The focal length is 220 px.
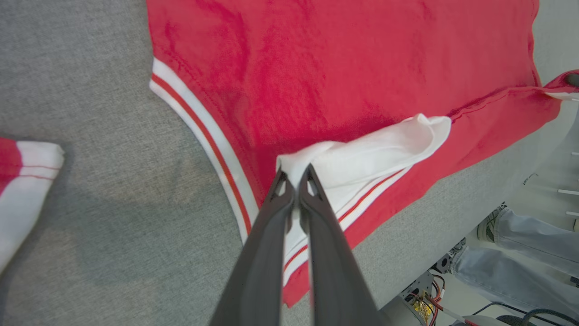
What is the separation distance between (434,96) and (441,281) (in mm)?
809

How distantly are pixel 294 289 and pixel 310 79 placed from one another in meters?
0.156

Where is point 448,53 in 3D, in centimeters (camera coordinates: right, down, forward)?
(15.7, -10.0, 21.2)

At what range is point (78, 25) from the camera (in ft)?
0.366

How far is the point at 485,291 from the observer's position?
2.481 feet

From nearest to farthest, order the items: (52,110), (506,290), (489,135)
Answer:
(52,110) → (489,135) → (506,290)

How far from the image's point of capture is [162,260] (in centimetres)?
13.6

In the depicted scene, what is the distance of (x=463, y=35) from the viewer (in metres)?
0.220

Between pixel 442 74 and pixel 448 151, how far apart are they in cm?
7.6

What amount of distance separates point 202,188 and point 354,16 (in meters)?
0.171

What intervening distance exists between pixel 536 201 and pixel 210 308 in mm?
1919

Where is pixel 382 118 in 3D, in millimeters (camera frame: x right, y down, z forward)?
(79, -31, 187)

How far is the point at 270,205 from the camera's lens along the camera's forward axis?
0.081 metres

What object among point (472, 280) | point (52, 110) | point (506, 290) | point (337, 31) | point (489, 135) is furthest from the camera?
point (472, 280)

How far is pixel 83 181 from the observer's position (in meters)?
0.117

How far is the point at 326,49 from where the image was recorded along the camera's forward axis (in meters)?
0.163

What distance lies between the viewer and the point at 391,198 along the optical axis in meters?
0.203

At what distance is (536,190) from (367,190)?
1.789m

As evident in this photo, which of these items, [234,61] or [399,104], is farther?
[399,104]

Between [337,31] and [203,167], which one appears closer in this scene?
[203,167]

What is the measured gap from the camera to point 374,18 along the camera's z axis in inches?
7.02

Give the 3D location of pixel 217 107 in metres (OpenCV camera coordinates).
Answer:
(-0.044, -0.030, 0.138)

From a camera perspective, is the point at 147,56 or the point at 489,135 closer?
the point at 147,56
